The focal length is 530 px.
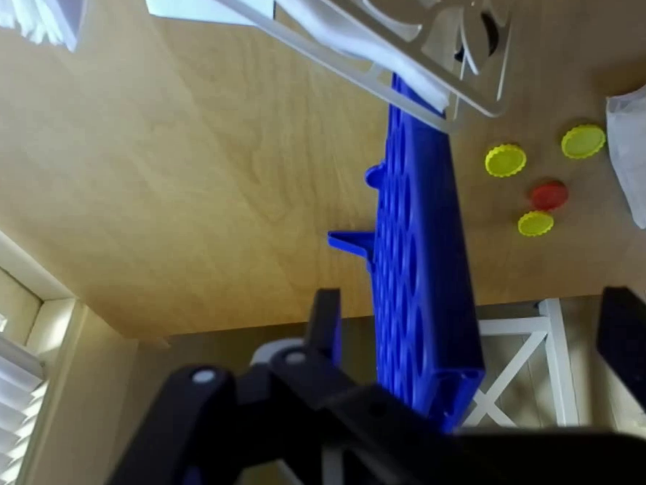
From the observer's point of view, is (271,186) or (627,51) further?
(271,186)

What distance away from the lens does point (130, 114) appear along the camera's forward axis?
404 mm

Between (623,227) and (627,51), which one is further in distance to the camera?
(623,227)

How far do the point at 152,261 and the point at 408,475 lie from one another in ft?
1.690

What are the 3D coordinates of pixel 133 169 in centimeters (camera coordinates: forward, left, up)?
(45.1, 15.3, 5.9)

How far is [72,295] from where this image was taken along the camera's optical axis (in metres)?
0.665

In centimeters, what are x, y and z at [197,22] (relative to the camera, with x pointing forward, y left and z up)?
(34.1, 7.7, 13.7)

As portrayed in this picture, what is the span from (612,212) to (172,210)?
403 mm

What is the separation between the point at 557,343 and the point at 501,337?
132 mm

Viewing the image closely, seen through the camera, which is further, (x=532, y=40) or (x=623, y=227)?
(x=623, y=227)

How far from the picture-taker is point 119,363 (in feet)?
2.424

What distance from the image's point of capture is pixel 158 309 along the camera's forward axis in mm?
635

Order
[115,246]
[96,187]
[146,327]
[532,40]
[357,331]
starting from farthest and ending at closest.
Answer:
1. [357,331]
2. [146,327]
3. [115,246]
4. [96,187]
5. [532,40]

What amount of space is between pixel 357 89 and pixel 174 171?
0.561 feet

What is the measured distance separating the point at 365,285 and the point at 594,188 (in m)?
0.258

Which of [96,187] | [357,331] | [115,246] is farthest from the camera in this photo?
[357,331]

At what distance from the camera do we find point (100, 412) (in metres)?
0.692

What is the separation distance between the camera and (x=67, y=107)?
0.403m

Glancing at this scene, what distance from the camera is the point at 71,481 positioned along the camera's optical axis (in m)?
0.635

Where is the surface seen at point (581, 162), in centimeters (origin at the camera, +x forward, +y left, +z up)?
(42.4, -21.5, 6.7)

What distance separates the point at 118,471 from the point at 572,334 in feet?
4.413

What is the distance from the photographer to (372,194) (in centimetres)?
46.6

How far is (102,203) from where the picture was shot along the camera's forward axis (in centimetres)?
48.6
